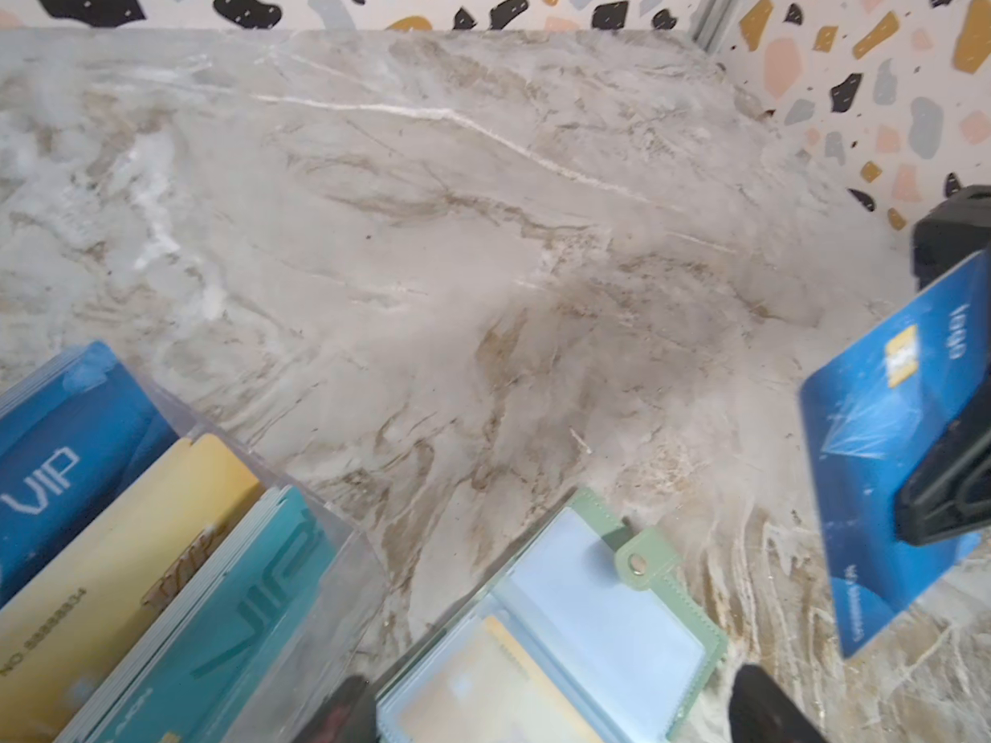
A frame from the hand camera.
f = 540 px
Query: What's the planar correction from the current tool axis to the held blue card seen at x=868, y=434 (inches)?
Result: right 2.7 inches, up 1.2 inches
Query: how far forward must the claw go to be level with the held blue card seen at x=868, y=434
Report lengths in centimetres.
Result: 3.7 centimetres
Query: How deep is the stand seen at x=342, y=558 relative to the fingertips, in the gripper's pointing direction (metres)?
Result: 0.122 metres
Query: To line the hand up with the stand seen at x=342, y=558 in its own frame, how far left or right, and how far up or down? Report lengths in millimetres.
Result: left 88 millimetres, down 77 millimetres
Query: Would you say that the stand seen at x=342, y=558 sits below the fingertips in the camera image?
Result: no
